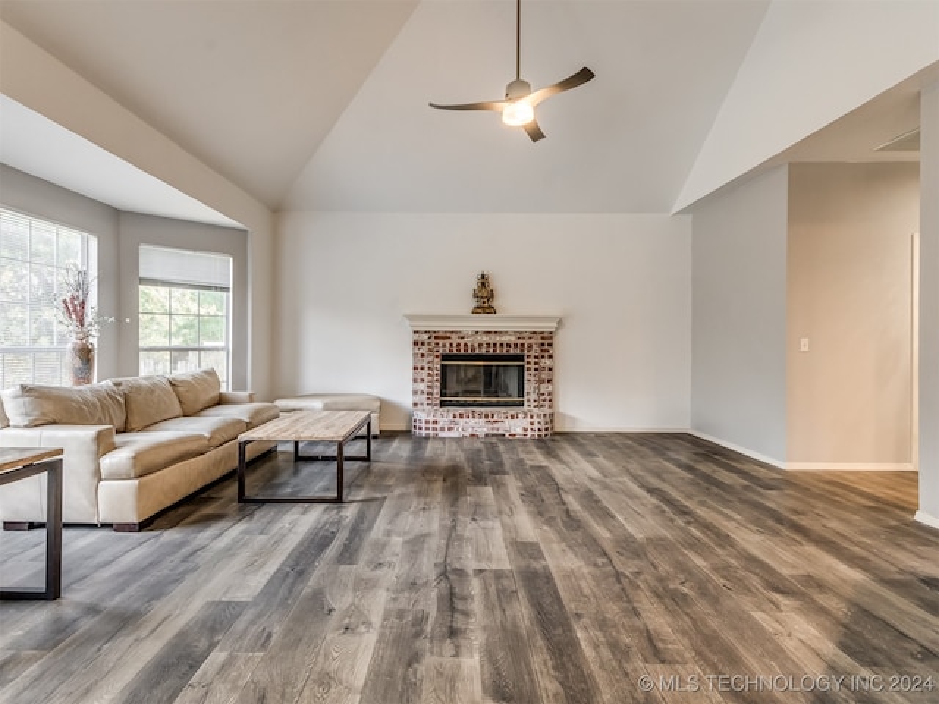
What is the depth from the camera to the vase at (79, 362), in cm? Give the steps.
Edge pixels: (81, 339), (81, 385)
Real size across the view ≈ 39.8 cm
Size in the image = 385 - 339 = 46 px
Focal length ≈ 460 px
Distance = focal length · real size / size in the image = 460 · 39.8 / 46 = 398.0 cm
